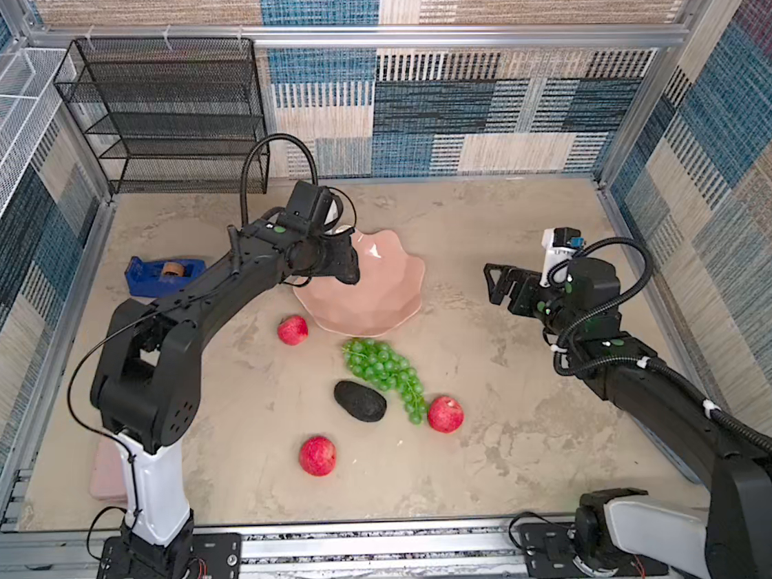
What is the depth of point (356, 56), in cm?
103.3
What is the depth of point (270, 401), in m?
0.903
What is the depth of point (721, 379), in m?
0.914
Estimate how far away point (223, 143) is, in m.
1.189
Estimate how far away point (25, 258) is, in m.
0.955
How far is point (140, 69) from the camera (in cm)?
103.3
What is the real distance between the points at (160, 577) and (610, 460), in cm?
69.3
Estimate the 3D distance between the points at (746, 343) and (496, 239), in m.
0.456
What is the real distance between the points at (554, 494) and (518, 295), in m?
0.320
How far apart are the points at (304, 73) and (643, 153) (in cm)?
74.7
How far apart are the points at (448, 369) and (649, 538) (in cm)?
39.2
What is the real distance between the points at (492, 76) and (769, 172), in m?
0.496
